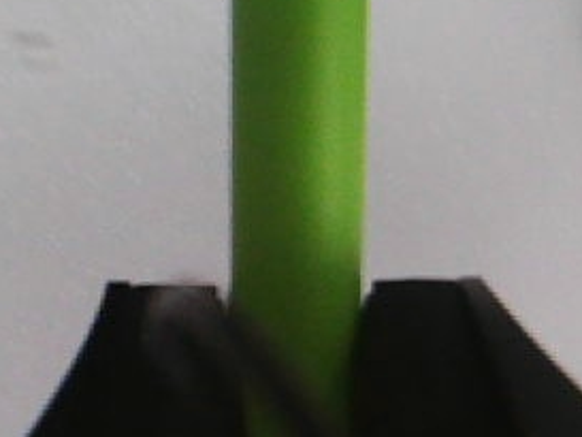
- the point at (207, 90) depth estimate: 0.287 m
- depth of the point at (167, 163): 0.283 m
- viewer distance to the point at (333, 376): 0.108 m
